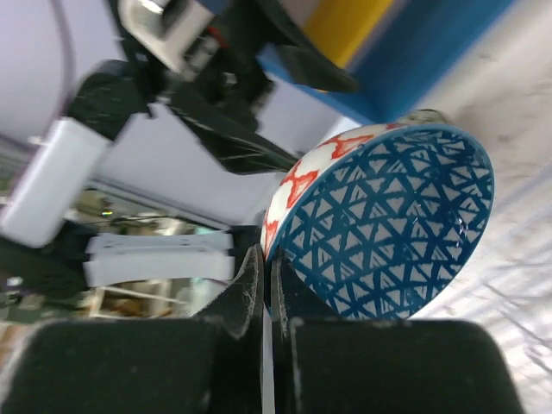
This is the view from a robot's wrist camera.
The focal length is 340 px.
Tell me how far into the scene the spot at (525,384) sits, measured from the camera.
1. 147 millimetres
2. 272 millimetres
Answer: 2. 272 millimetres
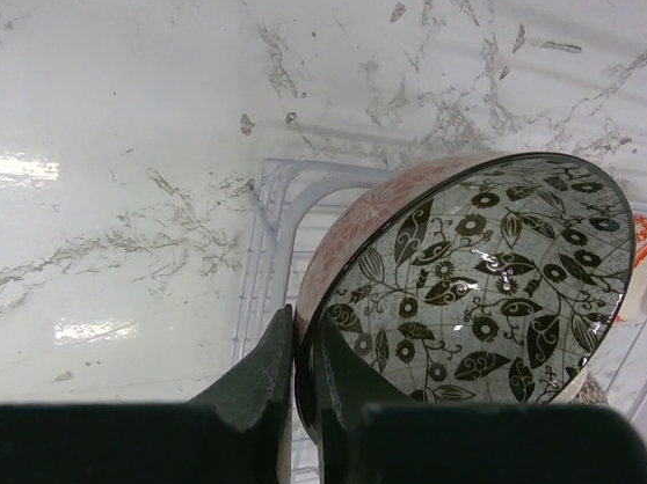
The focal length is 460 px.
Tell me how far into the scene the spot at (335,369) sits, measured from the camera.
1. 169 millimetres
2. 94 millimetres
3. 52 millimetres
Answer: 2. 94 millimetres
